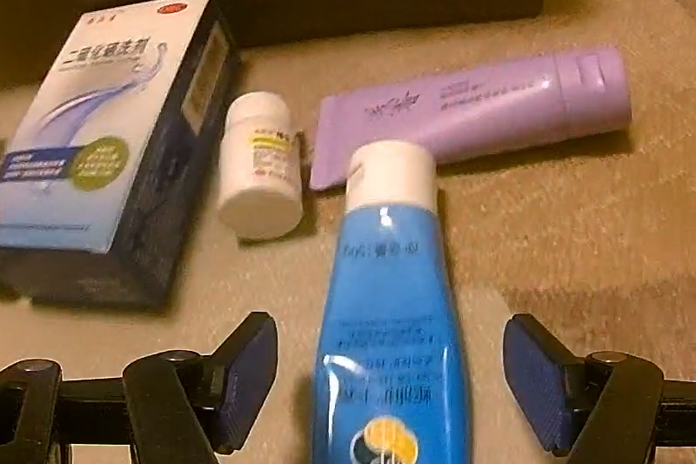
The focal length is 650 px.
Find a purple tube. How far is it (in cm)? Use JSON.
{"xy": [532, 101], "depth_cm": 20.5}
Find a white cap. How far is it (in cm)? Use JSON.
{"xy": [388, 171], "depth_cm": 19.3}
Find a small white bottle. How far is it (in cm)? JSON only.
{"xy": [257, 168], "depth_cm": 20.1}
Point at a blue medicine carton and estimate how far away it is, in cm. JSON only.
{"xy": [88, 203], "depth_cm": 18.5}
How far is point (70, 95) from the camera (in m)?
0.219
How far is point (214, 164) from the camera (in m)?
0.240
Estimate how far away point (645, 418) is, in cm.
7.6
